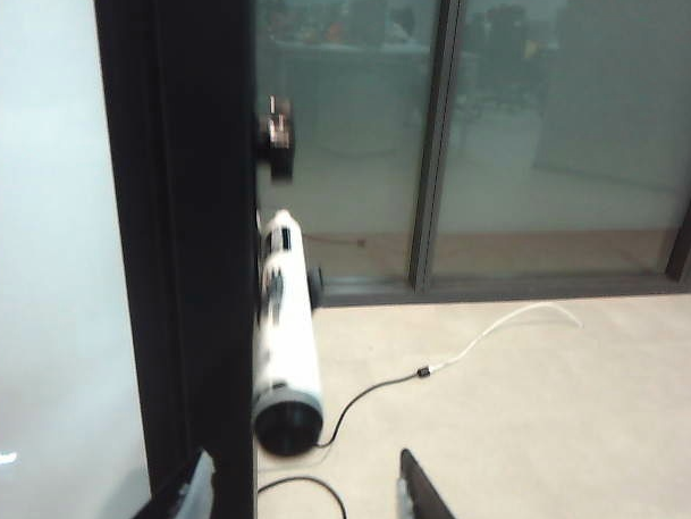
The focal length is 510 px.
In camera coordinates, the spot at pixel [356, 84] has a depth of 1.5m.
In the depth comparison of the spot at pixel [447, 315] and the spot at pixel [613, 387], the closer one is the spot at pixel [613, 387].
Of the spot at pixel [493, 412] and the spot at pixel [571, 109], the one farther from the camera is the spot at pixel [571, 109].
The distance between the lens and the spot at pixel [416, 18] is 1.4m.
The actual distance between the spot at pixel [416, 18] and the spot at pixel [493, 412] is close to 1.1m.
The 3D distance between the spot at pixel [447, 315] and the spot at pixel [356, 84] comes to 0.9m.
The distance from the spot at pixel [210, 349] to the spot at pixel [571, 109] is 1.7m.
